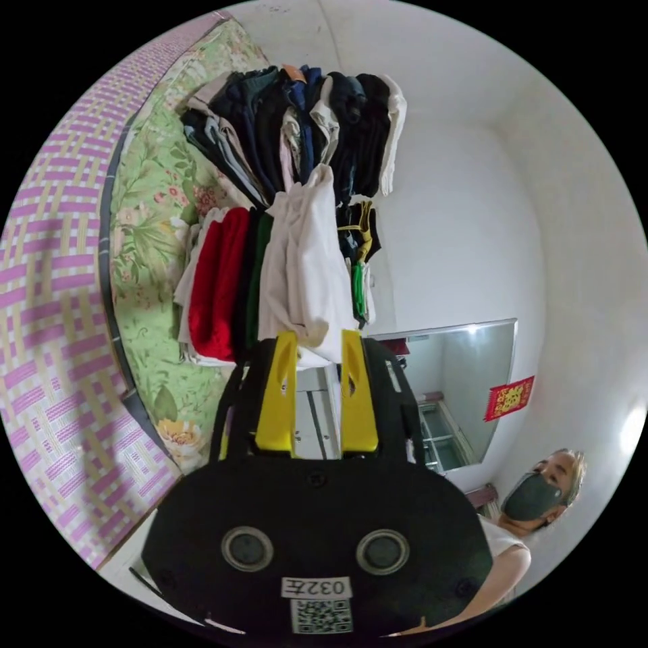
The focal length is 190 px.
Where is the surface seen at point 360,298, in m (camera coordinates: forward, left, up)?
(0.692, -0.131, 0.121)

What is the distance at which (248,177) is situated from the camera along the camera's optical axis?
37.7 centimetres

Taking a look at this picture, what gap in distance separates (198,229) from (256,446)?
340 millimetres

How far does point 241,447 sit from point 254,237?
0.276 meters

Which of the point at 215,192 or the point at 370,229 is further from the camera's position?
the point at 370,229

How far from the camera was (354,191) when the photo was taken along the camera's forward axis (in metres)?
0.516

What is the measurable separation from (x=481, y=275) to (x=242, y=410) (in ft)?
6.215

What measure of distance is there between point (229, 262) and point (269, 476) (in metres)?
0.252

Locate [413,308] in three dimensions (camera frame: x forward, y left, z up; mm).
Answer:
(1507, -754, 191)

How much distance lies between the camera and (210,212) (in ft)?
0.884

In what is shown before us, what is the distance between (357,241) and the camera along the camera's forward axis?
764 millimetres

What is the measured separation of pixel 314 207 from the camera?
0.192 meters

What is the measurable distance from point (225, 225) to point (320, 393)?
3.868ft

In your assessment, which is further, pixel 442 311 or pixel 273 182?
pixel 442 311

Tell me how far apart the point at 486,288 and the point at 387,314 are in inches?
37.41

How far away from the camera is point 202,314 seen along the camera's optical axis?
0.701 ft

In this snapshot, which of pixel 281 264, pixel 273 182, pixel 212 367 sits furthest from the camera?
pixel 273 182

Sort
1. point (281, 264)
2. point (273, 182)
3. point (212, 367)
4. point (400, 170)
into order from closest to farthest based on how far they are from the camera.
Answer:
1. point (281, 264)
2. point (212, 367)
3. point (273, 182)
4. point (400, 170)

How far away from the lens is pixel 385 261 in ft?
4.905

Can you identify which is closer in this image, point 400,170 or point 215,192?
point 215,192

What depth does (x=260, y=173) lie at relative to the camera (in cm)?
35.9

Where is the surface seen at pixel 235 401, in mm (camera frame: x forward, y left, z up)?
(73, 39, -31)

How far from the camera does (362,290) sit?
2.294 feet
